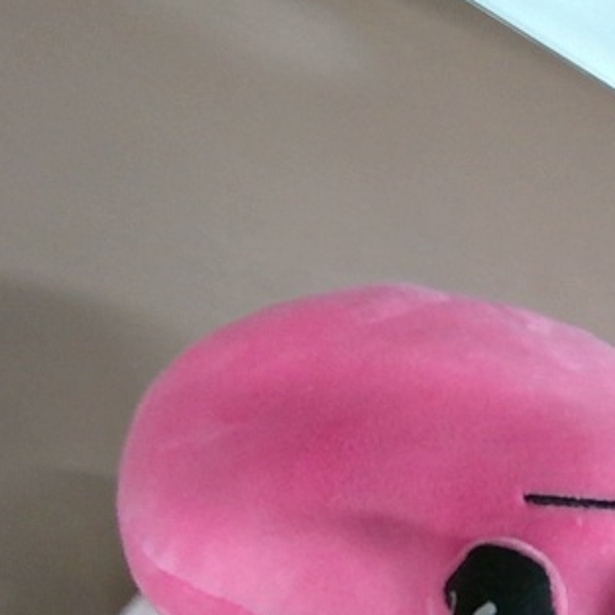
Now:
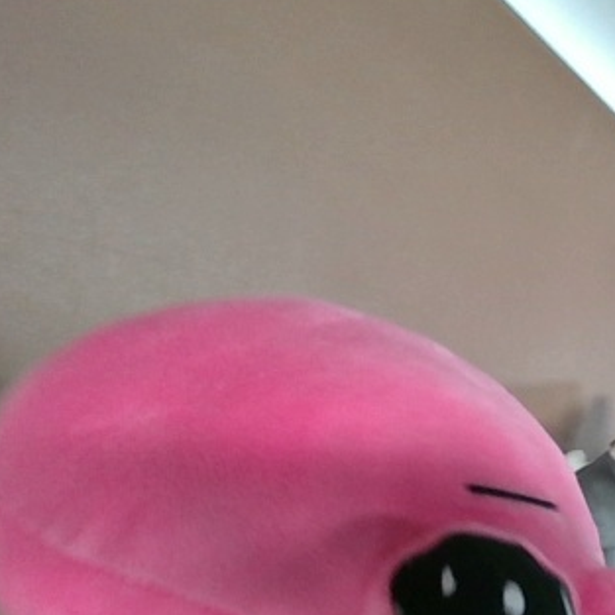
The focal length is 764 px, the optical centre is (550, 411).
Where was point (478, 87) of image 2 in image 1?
out of view
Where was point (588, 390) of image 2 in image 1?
out of view
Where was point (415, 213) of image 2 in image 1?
out of view
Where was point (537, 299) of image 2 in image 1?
out of view
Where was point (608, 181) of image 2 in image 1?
out of view
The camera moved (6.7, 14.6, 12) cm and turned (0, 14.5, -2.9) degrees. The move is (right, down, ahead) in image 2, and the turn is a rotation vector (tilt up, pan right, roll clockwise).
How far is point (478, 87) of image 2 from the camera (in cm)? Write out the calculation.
In image 1: out of view, so can't triangulate
Estimated depth ≈ 69.8 cm
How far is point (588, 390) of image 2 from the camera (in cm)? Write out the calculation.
In image 1: out of view, so can't triangulate
Estimated depth ≈ 90.0 cm
